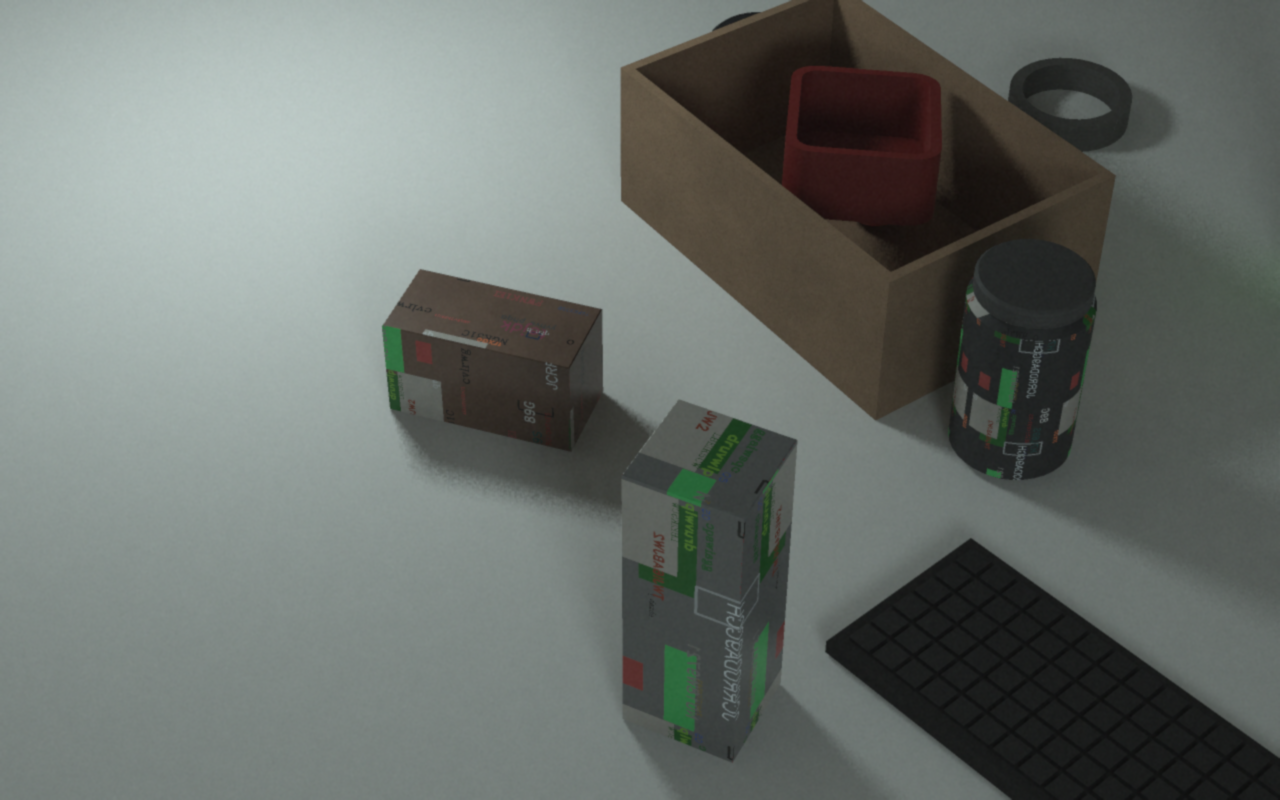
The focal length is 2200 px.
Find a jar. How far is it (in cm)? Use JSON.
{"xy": [1022, 359], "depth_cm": 136.5}
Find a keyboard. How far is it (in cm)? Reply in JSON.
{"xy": [1043, 693], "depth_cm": 128.6}
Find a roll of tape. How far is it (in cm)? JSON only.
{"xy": [1078, 81], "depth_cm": 176.9}
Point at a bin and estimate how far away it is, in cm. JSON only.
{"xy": [869, 125], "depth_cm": 160.8}
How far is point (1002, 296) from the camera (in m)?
1.354
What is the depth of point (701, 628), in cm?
120.5
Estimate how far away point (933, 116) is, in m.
1.535
